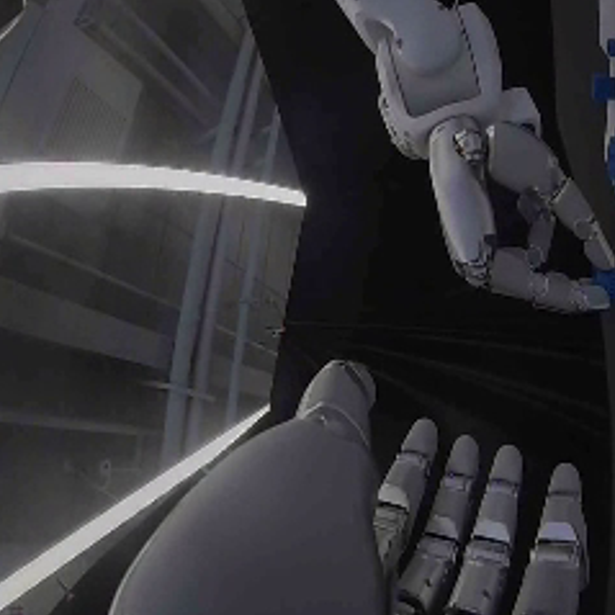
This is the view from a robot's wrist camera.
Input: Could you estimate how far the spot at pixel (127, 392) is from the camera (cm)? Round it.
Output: 215 centimeters.
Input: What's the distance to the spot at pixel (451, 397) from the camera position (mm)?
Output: 987 millimeters.
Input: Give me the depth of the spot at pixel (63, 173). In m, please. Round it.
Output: 1.29 meters.
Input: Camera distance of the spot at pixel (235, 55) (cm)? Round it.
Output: 276 centimeters.
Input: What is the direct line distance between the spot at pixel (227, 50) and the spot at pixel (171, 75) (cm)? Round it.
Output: 53 centimeters.
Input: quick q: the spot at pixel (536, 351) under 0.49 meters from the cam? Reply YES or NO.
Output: NO.
